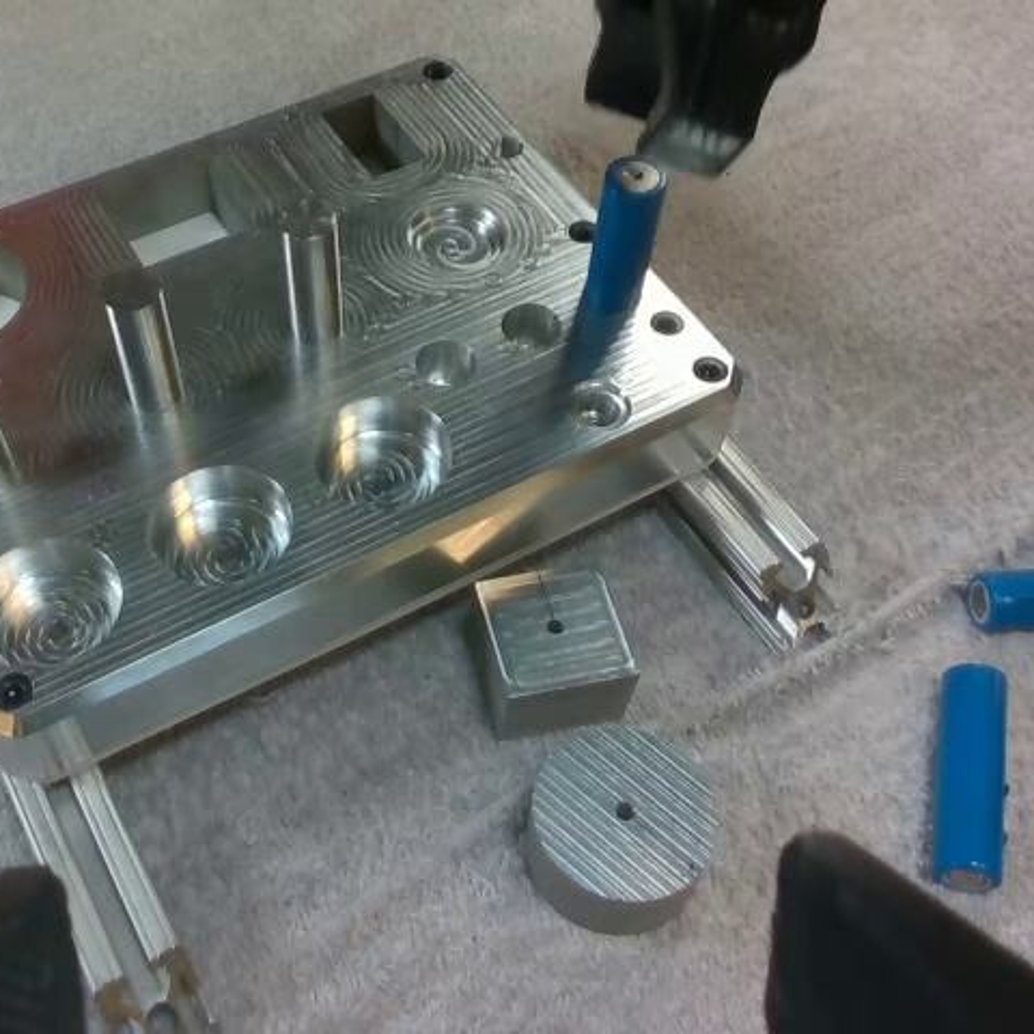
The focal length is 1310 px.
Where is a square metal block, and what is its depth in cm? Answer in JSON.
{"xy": [552, 649], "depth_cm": 37.8}
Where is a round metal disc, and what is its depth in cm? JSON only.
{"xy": [621, 823], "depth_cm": 34.9}
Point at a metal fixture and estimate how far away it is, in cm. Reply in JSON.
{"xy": [285, 431], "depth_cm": 38.8}
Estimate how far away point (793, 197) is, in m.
0.52
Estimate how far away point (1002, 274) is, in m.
0.50
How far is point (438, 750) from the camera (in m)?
0.39
